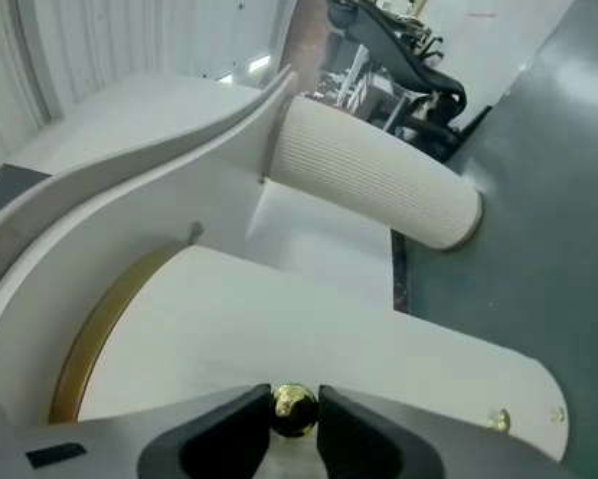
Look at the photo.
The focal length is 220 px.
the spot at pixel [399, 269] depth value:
942 mm.
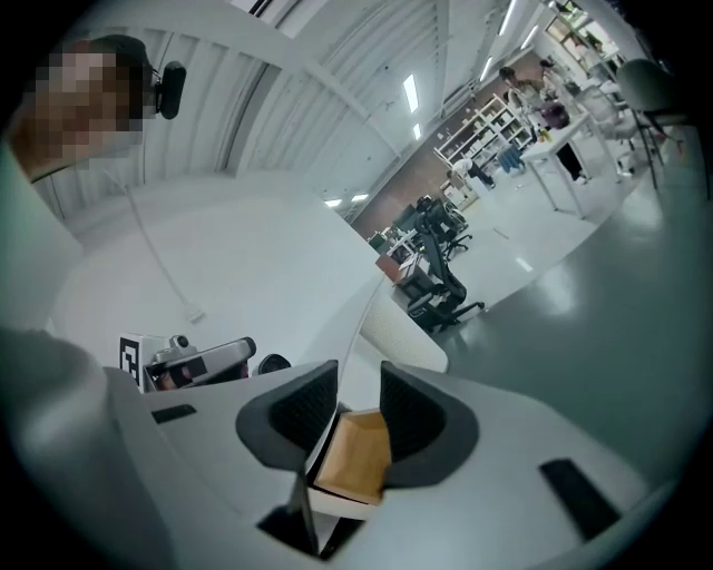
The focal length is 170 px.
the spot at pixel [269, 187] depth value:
1577 mm.
